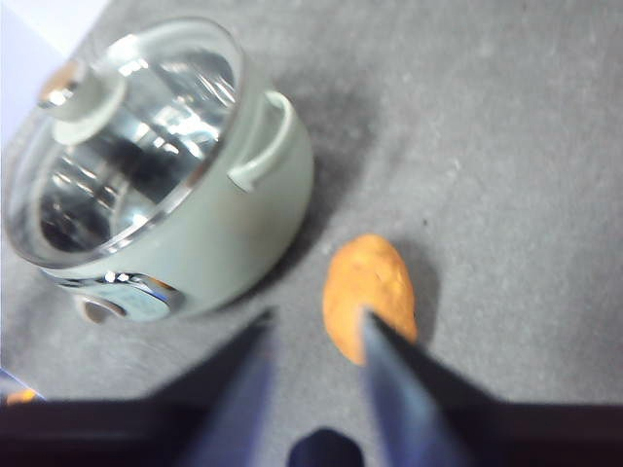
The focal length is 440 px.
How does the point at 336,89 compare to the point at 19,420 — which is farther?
the point at 336,89

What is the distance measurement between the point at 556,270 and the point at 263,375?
10.05 inches

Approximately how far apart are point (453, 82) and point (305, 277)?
0.225 metres

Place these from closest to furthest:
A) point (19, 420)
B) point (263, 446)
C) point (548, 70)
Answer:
point (19, 420)
point (263, 446)
point (548, 70)

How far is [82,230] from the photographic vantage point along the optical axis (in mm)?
413

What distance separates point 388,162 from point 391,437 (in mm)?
321

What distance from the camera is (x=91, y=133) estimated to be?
12.43 inches

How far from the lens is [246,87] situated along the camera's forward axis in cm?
31.7

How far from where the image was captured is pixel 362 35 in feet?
1.620

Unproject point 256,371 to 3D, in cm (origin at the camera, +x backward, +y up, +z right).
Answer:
(-9.9, -3.1, -1.4)

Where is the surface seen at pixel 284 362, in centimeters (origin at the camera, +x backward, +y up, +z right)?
(-35.2, -10.5, -2.8)

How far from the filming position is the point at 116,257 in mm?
298

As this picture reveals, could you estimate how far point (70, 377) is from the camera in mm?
446

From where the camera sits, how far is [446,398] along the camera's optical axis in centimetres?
8.0

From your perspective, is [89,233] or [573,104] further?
[89,233]

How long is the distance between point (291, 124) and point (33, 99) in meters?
0.758

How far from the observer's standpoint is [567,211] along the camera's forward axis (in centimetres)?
31.0

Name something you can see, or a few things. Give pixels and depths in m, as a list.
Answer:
- potato (370, 290): 0.286 m
- pot (235, 234): 0.325 m
